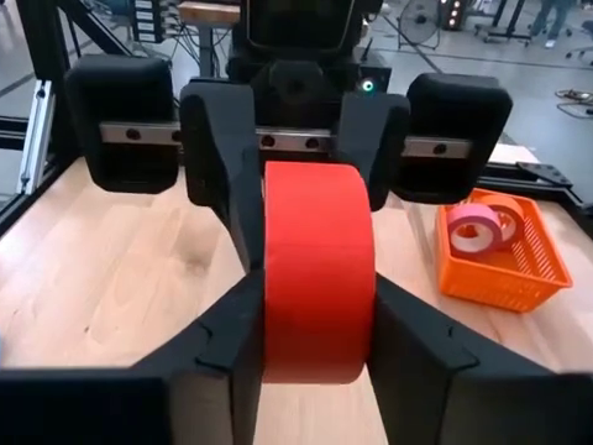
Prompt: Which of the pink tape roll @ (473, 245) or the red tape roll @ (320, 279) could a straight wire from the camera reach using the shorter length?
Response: the red tape roll

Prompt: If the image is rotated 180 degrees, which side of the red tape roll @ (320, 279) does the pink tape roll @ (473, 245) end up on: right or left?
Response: left

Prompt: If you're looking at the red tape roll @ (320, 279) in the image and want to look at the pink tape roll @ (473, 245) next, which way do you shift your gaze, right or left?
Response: right

